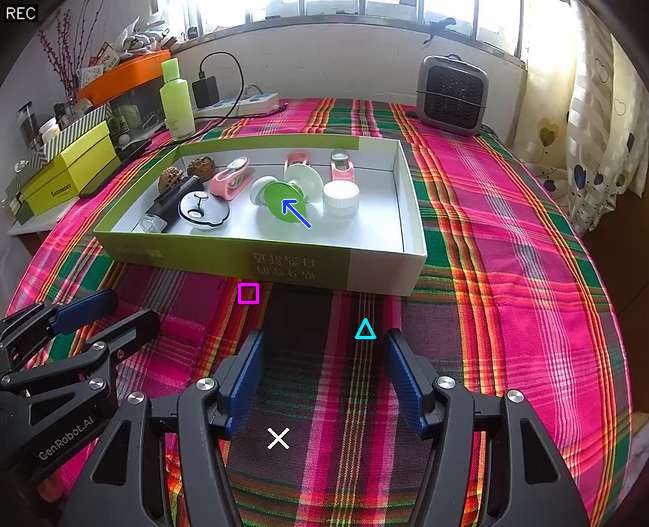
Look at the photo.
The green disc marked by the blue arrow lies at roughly 168 millimetres from the camera.
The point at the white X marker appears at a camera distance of 95 millimetres.
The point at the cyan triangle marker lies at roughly 131 millimetres from the camera.
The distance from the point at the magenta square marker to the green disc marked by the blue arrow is 68 millimetres.
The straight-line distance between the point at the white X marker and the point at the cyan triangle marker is 73 millimetres.
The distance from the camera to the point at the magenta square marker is 145 millimetres.
